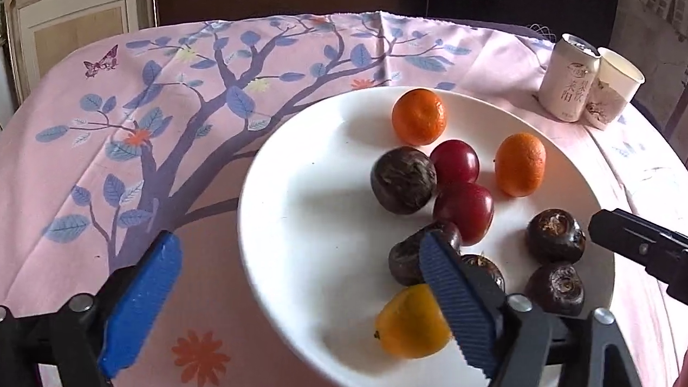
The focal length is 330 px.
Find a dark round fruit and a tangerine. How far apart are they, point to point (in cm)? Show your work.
Dark round fruit: at (402, 174), depth: about 19.7 cm
Tangerine: at (420, 111), depth: about 24.0 cm
Difference in the image plane: about 5.2 cm
Depth difference = 24.0 - 19.7 = 4.3 cm
Distance = sqrt(difference in the image plane^2 + depth difference^2) = sqrt(5.2^2 + 4.3^2) = 6.7 cm
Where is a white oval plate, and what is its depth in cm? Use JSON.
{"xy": [315, 233], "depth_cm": 20.2}
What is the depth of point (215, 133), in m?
0.28
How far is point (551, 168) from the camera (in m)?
0.21
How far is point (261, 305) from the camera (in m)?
0.14
